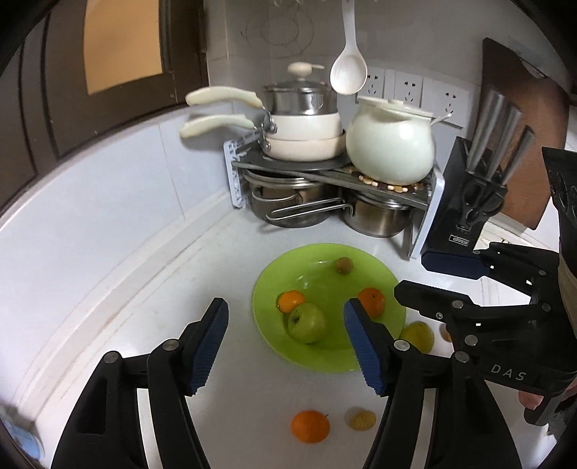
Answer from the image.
**For my depth test, please say which of the spot at pixel (423, 344) and the black knife block seen at (441, 220) is the farther object.
A: the black knife block seen at (441, 220) B: the spot at pixel (423, 344)**
A

**Which sits in front relative to the camera, the small brown fruit seen at (343, 265) or the yellow-green fruit seen at (417, 336)?
A: the yellow-green fruit B: the small brown fruit**
A

**how far behind the green apple seen at (307, 323), depth-wise, is the corner rack seen at (325, 174)?
A: 61 millimetres B: 111 millimetres**
B

**Find out if the white ladle seen at (348, 72) is farther than 160 millimetres from the camera
A: Yes B: No**
A

**Depth to the white ceramic pot seen at (391, 144), please.
A: 1557 millimetres B: 265 millimetres C: 863 millimetres D: 478 millimetres**
B

**In this picture, how far from the camera is the small yellow fruit seen at (361, 419)?
A: 96 millimetres B: 175 millimetres C: 53 millimetres D: 29 millimetres**
B

